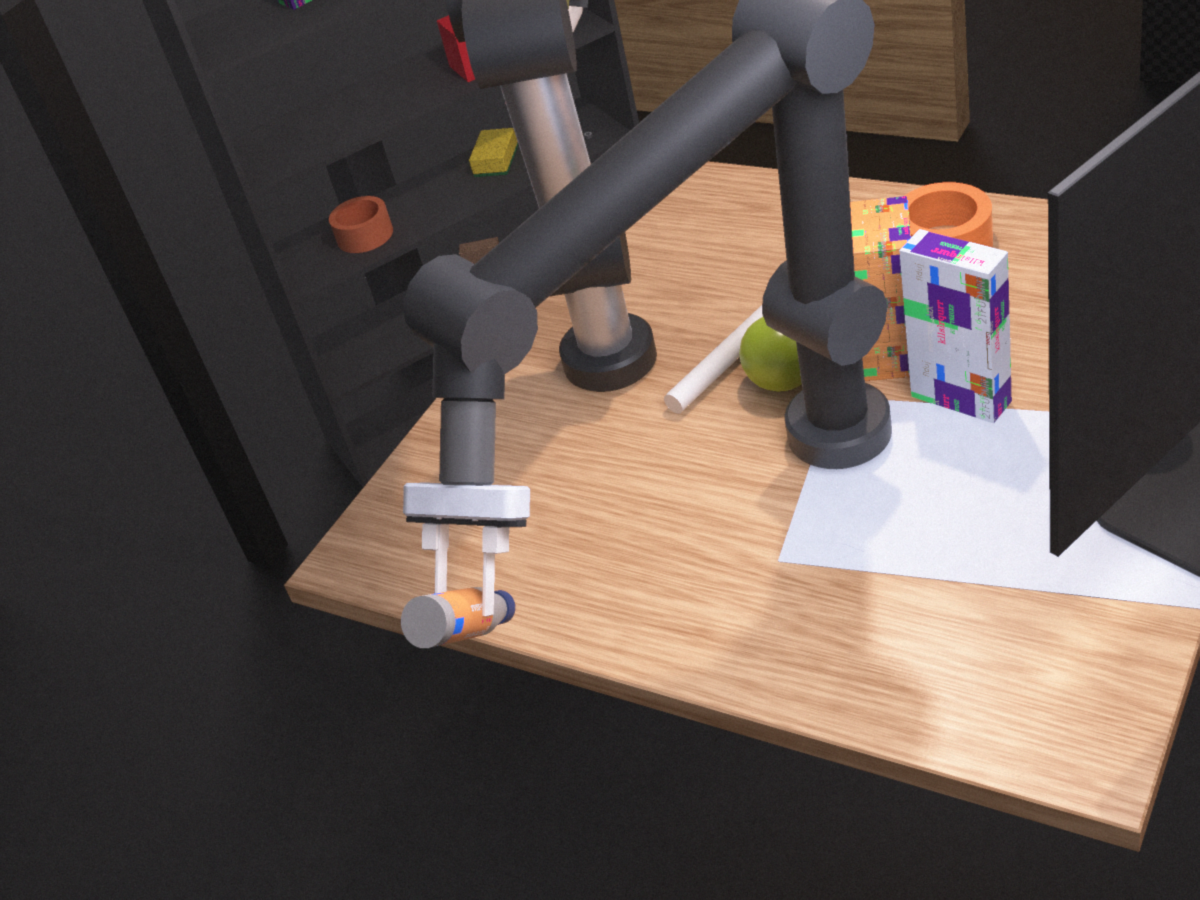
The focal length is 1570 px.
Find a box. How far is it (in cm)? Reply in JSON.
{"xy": [957, 324], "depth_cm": 148.7}
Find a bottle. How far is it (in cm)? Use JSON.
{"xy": [453, 616], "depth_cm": 126.9}
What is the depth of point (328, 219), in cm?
275.3
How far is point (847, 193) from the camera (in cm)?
137.1
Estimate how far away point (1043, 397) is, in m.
1.558
